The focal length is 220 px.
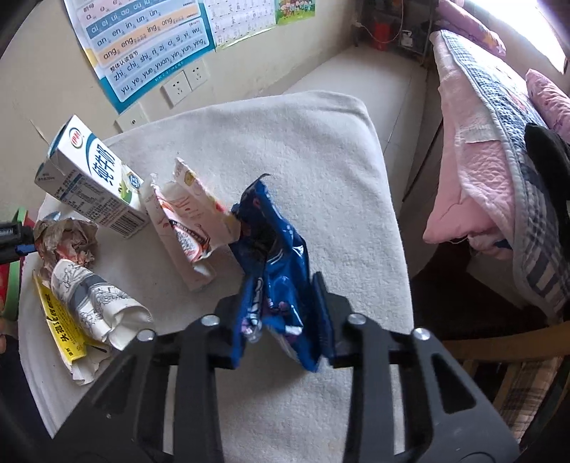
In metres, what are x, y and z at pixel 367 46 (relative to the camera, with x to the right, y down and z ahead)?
(0.756, -1.593, 1.373)

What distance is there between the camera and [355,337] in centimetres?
6.9

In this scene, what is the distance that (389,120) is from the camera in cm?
86.6

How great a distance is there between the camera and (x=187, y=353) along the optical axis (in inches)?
2.23

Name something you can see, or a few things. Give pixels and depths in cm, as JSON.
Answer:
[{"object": "dark-blue wrapper", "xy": [274, 264], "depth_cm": 11.3}]

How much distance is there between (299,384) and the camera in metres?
0.109

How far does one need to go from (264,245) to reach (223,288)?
0.150 feet

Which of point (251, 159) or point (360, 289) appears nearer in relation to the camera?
point (360, 289)

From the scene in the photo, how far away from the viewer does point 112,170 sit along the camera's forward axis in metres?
0.133

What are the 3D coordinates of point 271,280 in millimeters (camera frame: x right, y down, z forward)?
(-6, 29, 109)

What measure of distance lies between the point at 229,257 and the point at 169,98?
0.630 metres

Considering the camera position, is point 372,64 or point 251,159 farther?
point 372,64

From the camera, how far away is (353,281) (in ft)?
0.448

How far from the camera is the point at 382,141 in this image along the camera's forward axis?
2.637 feet

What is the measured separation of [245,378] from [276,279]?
0.073m

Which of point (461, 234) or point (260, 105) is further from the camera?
point (260, 105)

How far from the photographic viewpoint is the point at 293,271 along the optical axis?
0.370ft

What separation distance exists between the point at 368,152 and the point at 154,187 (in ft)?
0.608
